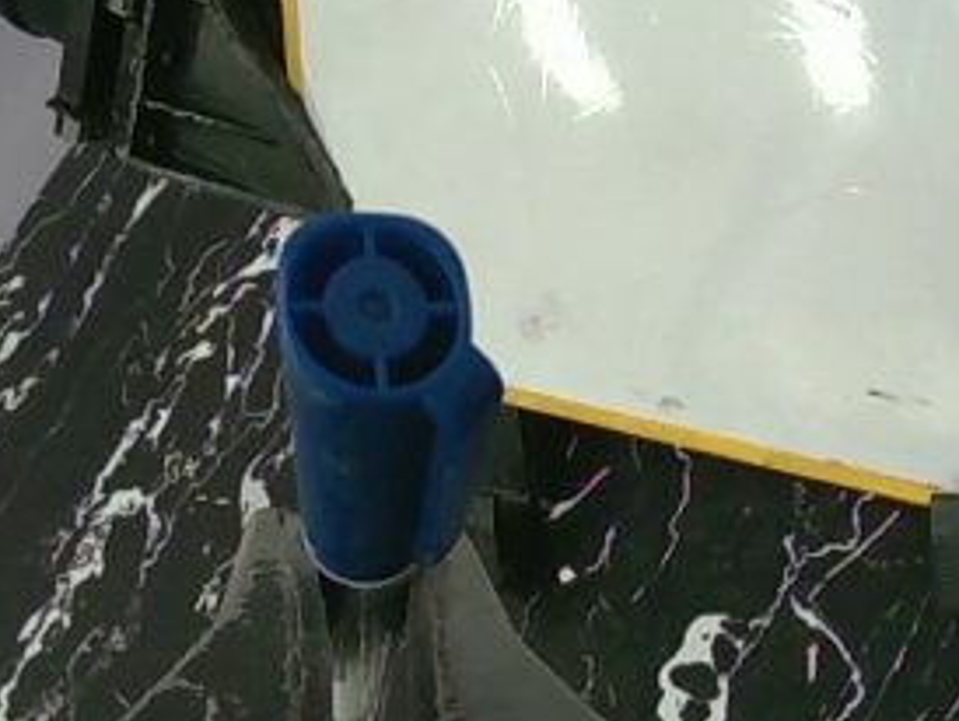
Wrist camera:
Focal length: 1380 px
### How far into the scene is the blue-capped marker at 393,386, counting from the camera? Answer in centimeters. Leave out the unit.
9.7

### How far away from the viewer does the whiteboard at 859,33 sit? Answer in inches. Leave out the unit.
13.5

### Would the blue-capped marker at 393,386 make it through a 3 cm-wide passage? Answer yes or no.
Yes

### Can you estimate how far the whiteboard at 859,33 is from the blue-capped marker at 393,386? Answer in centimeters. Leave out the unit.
28.5

